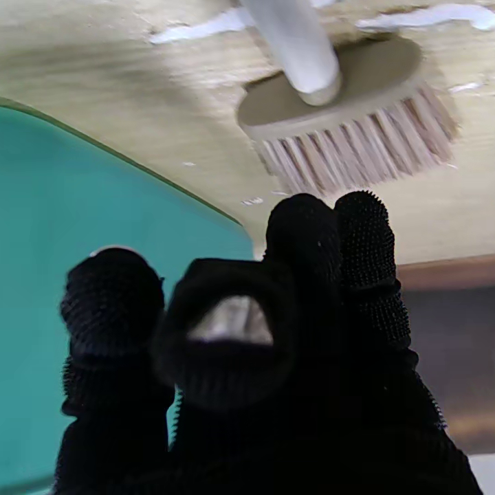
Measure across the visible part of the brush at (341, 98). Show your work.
Physical span ≈ 8.5 cm
Edges: (246, 94), (441, 103)
Apparent span = sqrt((441 - 246)^2 + (103 - 94)^2) = 195 px
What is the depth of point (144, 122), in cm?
17.3
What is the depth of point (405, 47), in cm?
13.7
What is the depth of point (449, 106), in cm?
18.0
